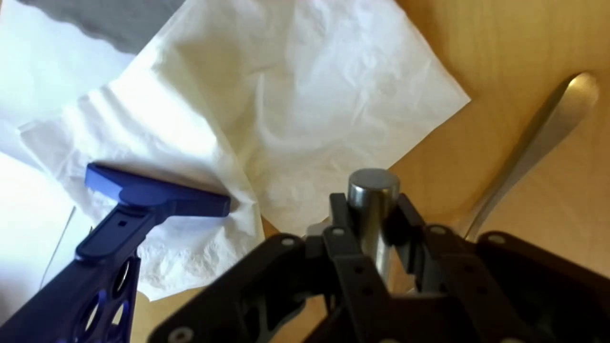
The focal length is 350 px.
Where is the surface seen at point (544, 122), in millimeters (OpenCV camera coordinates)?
(154, -33, 228)

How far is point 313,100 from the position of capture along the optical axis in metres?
0.228

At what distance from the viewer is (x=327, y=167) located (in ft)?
0.812

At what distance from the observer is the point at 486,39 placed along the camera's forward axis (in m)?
0.217

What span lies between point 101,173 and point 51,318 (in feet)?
0.380

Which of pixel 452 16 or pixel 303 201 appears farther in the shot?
pixel 303 201

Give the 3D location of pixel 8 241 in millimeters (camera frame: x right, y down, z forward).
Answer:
(-232, 53, 272)

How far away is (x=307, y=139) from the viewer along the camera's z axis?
0.239 m

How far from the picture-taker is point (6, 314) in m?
0.298

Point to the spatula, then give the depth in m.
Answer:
[374, 209], 0.146 m

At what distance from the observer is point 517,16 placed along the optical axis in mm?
212

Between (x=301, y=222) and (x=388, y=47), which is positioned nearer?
(x=388, y=47)

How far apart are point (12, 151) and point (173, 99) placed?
0.135 meters

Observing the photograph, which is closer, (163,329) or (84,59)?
(163,329)

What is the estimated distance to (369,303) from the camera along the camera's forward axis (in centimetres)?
8.4

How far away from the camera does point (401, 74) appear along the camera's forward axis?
21.8 centimetres

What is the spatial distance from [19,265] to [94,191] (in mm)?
101

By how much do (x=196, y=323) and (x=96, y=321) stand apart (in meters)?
0.143
